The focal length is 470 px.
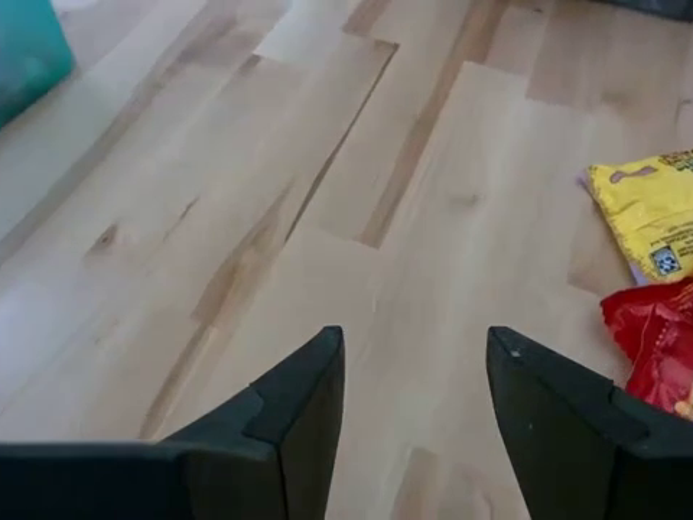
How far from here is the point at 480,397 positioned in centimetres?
18.6

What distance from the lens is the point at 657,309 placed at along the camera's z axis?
7.30 inches

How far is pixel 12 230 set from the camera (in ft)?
0.79

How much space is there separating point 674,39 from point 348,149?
0.792 feet

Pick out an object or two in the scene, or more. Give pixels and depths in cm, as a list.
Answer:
- yellow packet (660,210): 21.1 cm

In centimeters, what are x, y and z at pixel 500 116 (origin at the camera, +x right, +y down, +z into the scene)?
(9.0, -8.4, 26.9)

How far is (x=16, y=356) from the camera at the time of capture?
0.21 meters

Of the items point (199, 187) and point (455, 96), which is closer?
point (199, 187)

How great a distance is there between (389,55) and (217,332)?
207mm

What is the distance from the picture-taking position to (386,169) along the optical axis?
0.25m

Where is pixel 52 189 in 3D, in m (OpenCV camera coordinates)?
(-0.154, -0.037, 0.254)

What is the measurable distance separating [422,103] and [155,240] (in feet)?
0.55

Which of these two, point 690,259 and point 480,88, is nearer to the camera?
point 690,259

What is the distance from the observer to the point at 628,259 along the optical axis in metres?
0.21

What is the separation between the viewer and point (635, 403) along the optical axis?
0.217ft

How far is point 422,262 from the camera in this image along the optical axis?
22.0 cm

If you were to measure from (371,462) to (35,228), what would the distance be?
0.655 ft

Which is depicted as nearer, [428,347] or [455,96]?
[428,347]
